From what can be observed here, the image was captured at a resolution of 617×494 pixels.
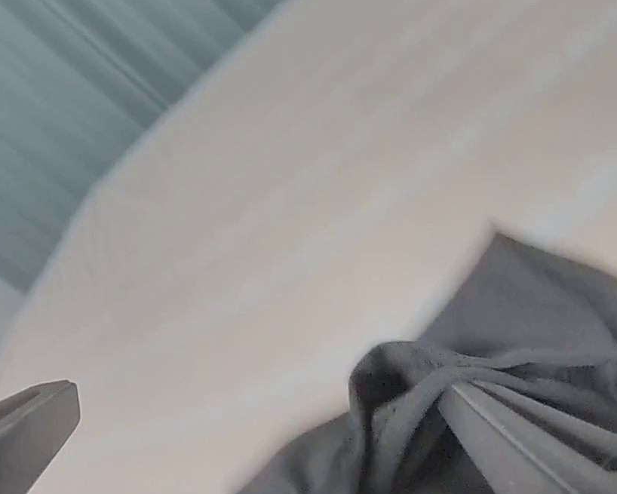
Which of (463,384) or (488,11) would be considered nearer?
(463,384)

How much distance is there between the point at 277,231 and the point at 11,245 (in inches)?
84.06

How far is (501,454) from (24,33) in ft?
5.550

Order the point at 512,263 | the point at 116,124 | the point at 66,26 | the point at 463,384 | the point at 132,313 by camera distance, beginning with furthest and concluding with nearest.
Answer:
1. the point at 116,124
2. the point at 66,26
3. the point at 132,313
4. the point at 512,263
5. the point at 463,384

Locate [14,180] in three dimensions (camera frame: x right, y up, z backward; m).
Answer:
(-1.360, 0.276, -1.487)

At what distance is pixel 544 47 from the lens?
0.199 metres

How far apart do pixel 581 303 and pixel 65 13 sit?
1.578 metres

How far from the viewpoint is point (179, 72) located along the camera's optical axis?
127.3cm

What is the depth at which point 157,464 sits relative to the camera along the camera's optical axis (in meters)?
0.220

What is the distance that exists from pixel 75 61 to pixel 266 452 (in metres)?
1.531

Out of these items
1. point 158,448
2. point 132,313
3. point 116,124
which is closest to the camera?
point 158,448

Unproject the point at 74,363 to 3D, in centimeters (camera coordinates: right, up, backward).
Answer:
(-27.1, -14.7, -40.9)

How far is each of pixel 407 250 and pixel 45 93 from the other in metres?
1.625

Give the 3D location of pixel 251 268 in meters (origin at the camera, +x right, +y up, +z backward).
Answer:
(-0.040, -0.016, -0.281)

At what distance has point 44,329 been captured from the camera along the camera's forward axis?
0.605m

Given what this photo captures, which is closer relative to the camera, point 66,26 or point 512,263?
point 512,263

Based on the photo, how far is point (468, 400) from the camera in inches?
3.43

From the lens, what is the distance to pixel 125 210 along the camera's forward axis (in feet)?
2.250

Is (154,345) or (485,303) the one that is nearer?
(485,303)

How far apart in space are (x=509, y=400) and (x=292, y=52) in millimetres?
567

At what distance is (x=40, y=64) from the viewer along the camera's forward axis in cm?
116.9

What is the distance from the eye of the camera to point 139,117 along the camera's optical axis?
137.2 centimetres

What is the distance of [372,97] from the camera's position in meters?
0.304
